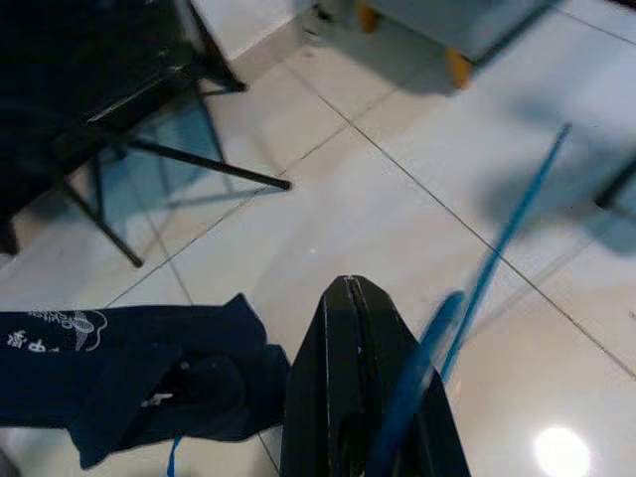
From the viewpoint of this photo, pixel (593, 269) is 74.1 cm away.
Pixel (597, 188) appears at a camera distance of 80.3 cm.
Depth comparison of pixel (600, 459) and pixel (555, 21): the farther is pixel (555, 21).
Looking at pixel (528, 64) and pixel (298, 56), the camera sits closer to pixel (528, 64).
Pixel (437, 184) sits 89.8 cm from the camera.
Measured in 3D, the distance from pixel (555, 21) to pixel (437, 184) is 53.1 cm.
